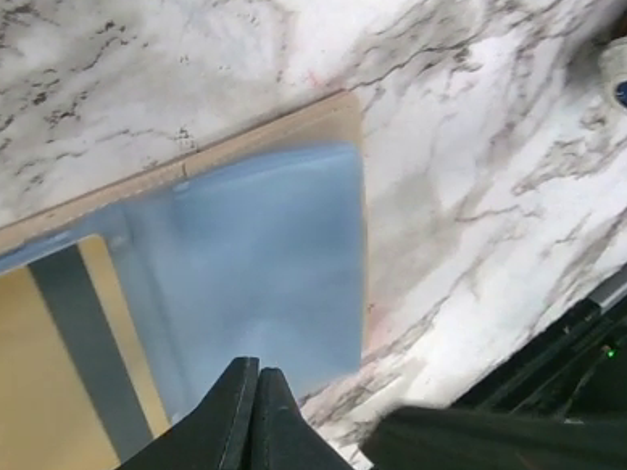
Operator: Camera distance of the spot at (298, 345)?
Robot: 22.5 centimetres
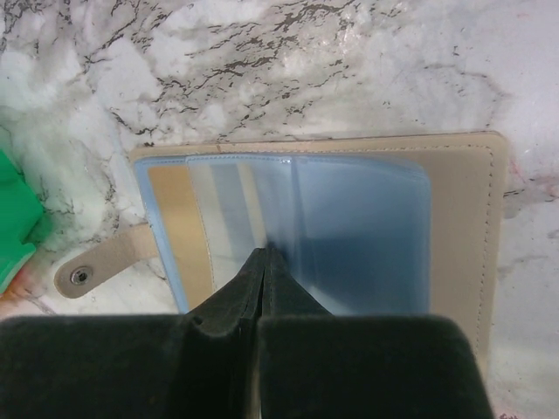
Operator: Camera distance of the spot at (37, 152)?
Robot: 22.5 centimetres
